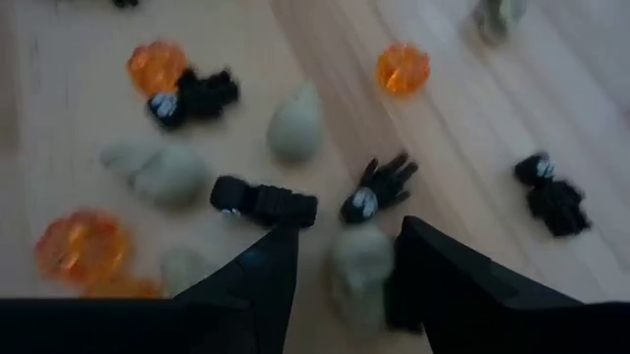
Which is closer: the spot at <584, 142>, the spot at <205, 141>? the spot at <205, 141>
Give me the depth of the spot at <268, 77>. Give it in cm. About 14 centimeters.
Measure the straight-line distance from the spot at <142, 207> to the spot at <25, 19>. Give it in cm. My estimate is 10 centimeters.
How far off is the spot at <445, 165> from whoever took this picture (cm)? About 13 centimeters.
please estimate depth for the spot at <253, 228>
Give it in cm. Depth: 11 centimeters.
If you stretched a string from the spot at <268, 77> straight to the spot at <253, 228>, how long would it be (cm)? About 7 centimeters apart.
